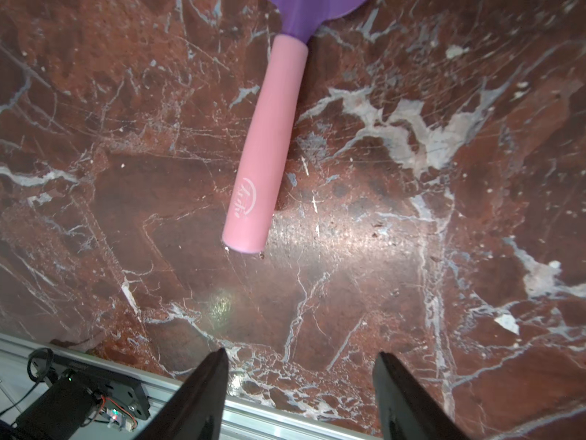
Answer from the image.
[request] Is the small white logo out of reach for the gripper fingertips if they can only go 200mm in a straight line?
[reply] no
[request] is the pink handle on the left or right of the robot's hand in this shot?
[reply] left
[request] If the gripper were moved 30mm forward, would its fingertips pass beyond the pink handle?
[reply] no
